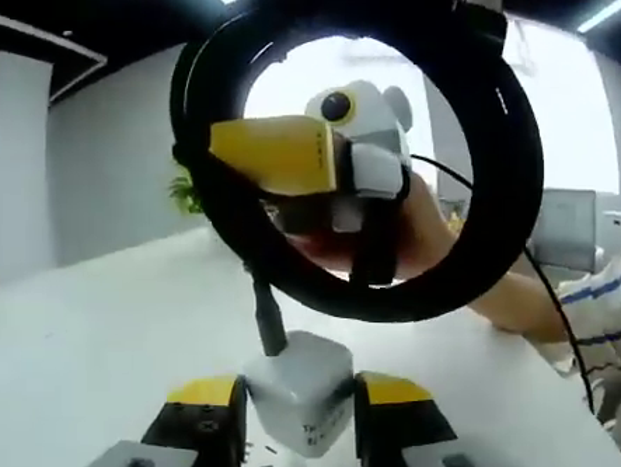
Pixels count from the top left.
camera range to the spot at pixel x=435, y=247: 19.7 cm
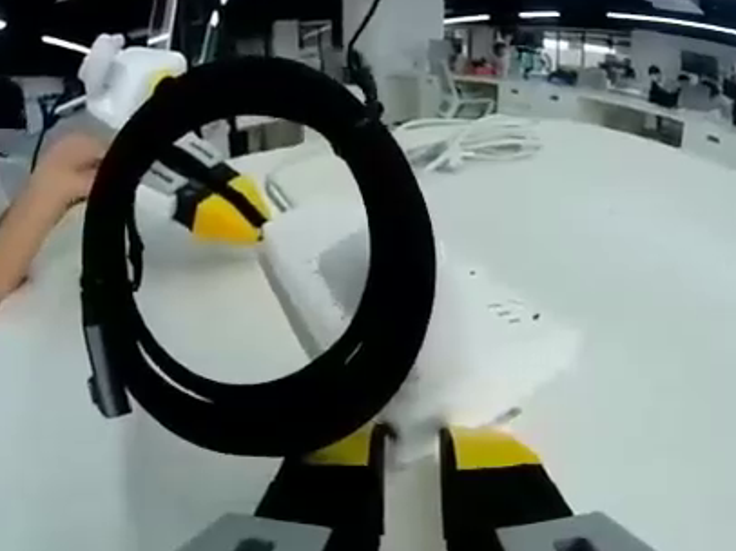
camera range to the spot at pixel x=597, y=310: 19.2 cm
